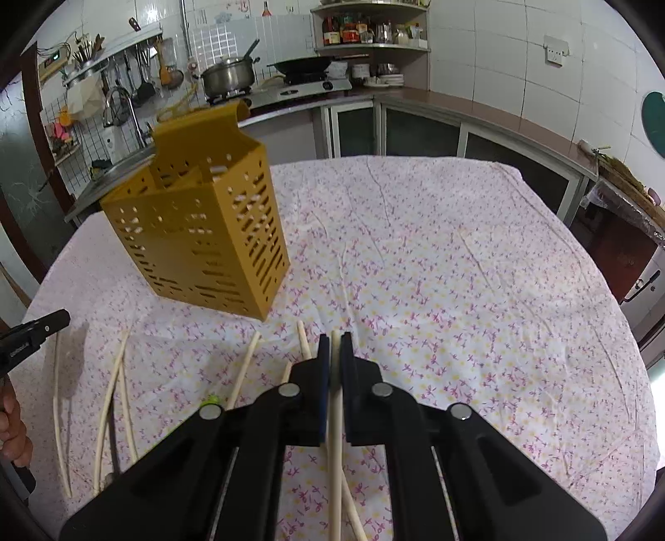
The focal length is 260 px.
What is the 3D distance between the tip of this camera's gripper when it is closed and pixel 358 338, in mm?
76

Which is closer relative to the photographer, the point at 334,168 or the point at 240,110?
the point at 240,110

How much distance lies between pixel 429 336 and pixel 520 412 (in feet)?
0.340

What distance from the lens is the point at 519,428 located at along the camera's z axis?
0.415ft

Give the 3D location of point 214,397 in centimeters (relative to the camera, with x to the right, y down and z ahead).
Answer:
(-9.3, 9.7, 16.8)

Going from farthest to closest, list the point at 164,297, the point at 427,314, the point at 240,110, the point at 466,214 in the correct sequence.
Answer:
the point at 466,214 > the point at 164,297 > the point at 427,314 > the point at 240,110

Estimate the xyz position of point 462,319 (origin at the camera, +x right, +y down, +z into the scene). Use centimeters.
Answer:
(11.1, 4.0, 19.9)

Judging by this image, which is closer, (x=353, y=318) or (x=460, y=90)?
(x=353, y=318)

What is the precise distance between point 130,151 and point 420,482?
1.626m

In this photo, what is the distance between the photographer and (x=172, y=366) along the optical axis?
0.607 feet

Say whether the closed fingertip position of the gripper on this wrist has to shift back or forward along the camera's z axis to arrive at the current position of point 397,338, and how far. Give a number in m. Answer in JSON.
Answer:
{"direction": "forward", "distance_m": 0.065}

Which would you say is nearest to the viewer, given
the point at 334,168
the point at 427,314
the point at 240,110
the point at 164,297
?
the point at 240,110

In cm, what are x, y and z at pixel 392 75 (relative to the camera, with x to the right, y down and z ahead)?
(39.9, -133.2, 131.7)

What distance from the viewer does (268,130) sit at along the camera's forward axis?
38.05 inches

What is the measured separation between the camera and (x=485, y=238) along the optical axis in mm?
267

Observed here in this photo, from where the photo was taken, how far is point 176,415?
155 mm

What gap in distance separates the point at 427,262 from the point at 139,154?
4.359 feet

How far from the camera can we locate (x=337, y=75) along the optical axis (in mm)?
1258

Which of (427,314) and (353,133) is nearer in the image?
(427,314)

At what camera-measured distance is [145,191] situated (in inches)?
8.12

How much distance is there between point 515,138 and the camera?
646 mm

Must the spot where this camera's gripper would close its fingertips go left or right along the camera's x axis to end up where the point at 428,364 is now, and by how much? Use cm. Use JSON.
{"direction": "right", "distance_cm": 7.1}

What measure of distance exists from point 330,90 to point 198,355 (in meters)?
1.255

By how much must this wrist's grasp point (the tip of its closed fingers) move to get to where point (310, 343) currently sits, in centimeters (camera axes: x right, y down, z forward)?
(-1.9, 2.0, 7.1)

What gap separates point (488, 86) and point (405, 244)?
4.945ft

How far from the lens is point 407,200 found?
32.8cm

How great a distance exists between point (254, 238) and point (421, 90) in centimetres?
168.1
